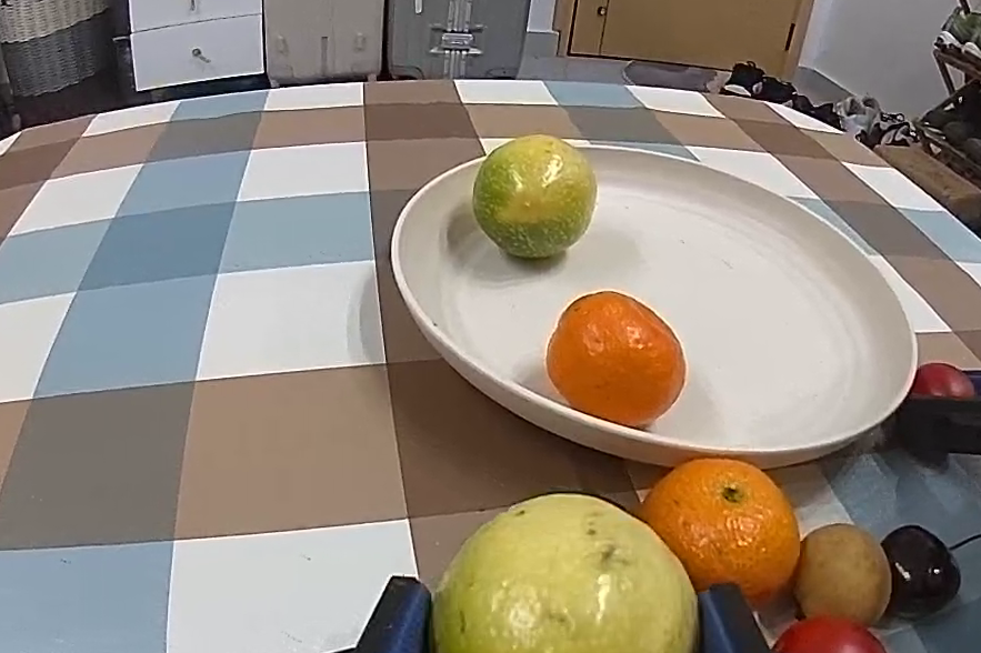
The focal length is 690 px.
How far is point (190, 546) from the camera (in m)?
0.159
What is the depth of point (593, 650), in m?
0.099
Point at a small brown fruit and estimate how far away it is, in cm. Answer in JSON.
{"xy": [844, 575], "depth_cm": 15.4}
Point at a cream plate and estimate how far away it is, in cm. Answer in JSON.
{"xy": [794, 334], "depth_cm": 26.1}
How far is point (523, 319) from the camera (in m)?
0.243
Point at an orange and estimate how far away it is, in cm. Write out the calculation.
Position in the image: (616, 365)
Endpoints: (555, 331), (681, 389)
Apparent size = √((681 − 555)² + (389 − 331)²) = 139 px
Physical size ≈ 3.9 cm
Distance from the camera = focal length × physical size ÷ apparent size = 690 × 3.9 ÷ 139 = 19.4 cm
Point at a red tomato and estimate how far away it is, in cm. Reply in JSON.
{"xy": [844, 651], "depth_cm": 13.4}
